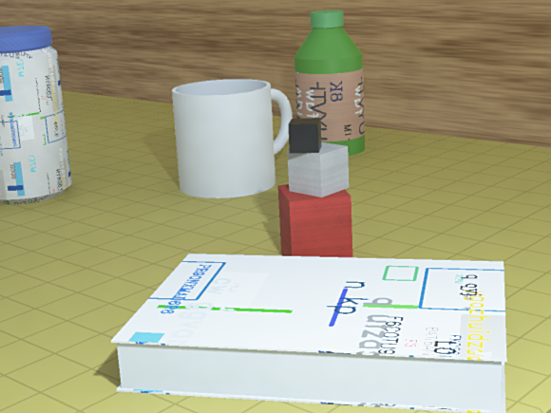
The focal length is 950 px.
The bottle at column 332, row 82 has a depth from the camera of 0.853 m.
The camera depth at the block at column 315, row 224 is 0.581 m.
From the camera's viewpoint, the closer of the spot at column 307, row 56 and the cube at column 319, row 171 is the cube at column 319, row 171.
The spot at column 28, row 27 appears at a camera distance of 0.782 m.
